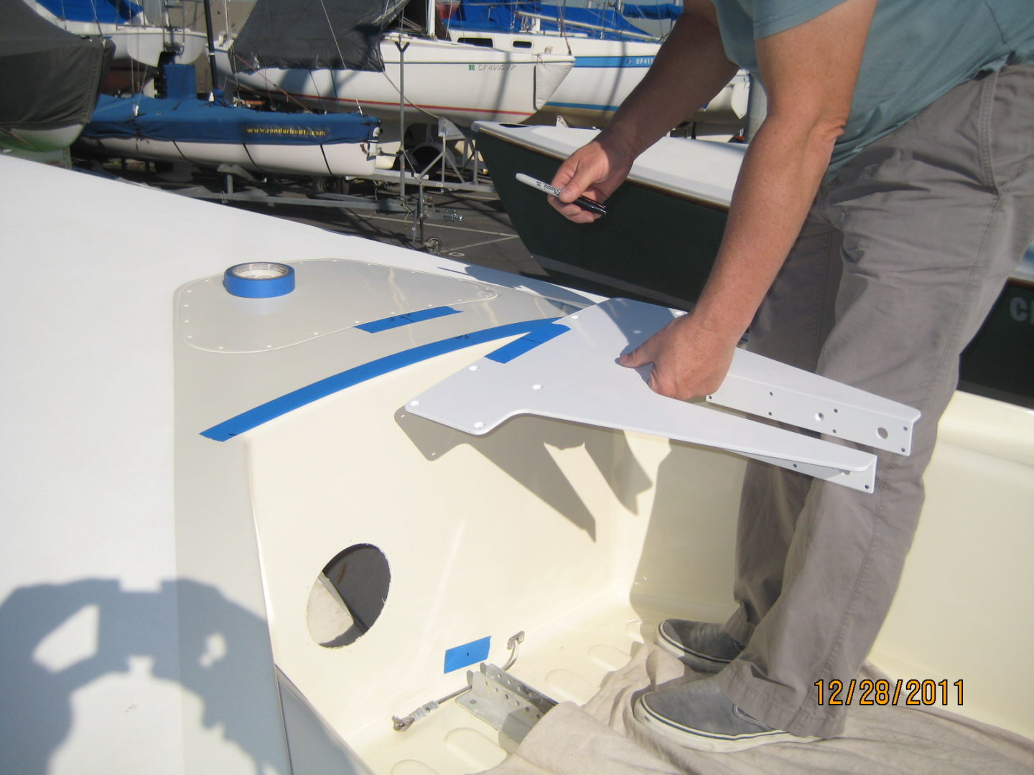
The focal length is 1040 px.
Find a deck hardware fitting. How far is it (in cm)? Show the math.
Location: (659, 415)
Edge pixels: (427, 390), (907, 435)
Span in the image = sqrt((907 - 427)^2 + (435 - 390)^2) = 482 px
Actual span ≈ 58.6 cm
Depth = focal length * actual span / span in the image = 1040 * 58.6 / 482 = 126.4 cm
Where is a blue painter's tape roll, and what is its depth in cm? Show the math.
Location: (258, 280)
Edge pixels: (222, 281), (294, 279)
Span in the image = sqrt((294 - 222)^2 + (281 - 279)^2) = 72 px
Actual span ≈ 10.4 cm
Depth = focal length * actual span / span in the image = 1040 * 10.4 / 72 = 150.2 cm
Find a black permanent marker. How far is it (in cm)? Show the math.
Location: (556, 192)
Edge pixels: (517, 175), (606, 212)
Span in the image = sqrt((606 - 517)^2 + (212 - 175)^2) = 96 px
Actual span ≈ 14.8 cm
Depth = focal length * actual span / span in the image = 1040 * 14.8 / 96 = 160.3 cm
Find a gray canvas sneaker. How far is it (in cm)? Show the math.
Location: (706, 719)
Edge pixels: (636, 701), (818, 738)
Span in the image = sqrt((818 - 636)^2 + (738 - 701)^2) = 186 px
Actual span ≈ 25.9 cm
Depth = focal length * actual span / span in the image = 1040 * 25.9 / 186 = 144.8 cm
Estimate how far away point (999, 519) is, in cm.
153.4
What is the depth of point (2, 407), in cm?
122.1
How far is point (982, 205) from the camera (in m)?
1.248
